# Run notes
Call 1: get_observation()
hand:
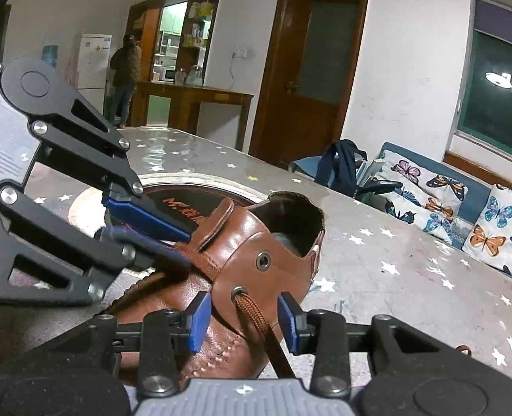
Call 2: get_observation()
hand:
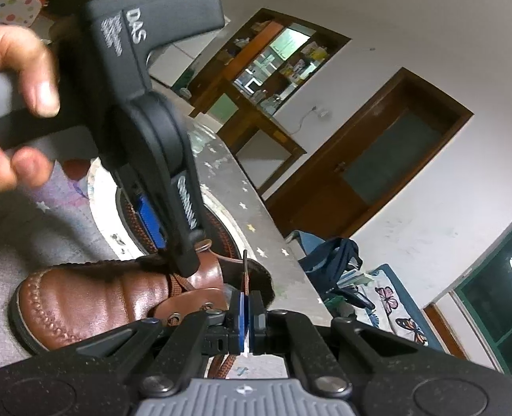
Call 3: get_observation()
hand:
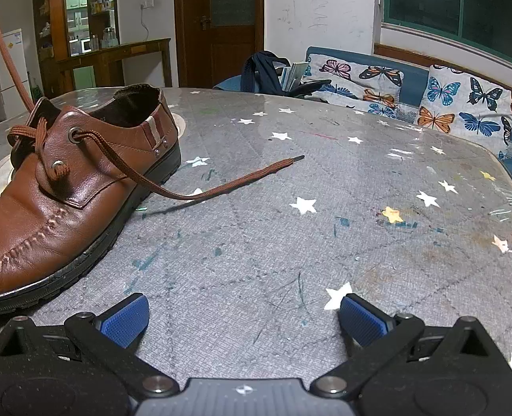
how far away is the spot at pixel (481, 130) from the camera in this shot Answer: approx. 118.8 centimetres
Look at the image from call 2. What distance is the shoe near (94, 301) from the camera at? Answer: approx. 16.9 centimetres
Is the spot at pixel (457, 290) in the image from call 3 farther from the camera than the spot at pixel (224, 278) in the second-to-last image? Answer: nope
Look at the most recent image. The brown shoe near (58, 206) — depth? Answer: approx. 15.3 centimetres
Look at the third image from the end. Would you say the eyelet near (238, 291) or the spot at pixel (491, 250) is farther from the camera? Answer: the spot at pixel (491, 250)
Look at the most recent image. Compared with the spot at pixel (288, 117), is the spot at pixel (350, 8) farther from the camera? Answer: yep
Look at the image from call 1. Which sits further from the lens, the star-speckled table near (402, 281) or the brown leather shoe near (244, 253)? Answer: the star-speckled table
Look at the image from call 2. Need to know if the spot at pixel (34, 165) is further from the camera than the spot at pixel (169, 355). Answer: yep
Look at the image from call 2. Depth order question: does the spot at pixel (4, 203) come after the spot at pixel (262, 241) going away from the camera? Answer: nope
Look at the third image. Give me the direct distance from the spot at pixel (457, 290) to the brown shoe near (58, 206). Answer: approx. 26.2 centimetres
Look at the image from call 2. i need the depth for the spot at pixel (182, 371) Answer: approx. 5.5 centimetres
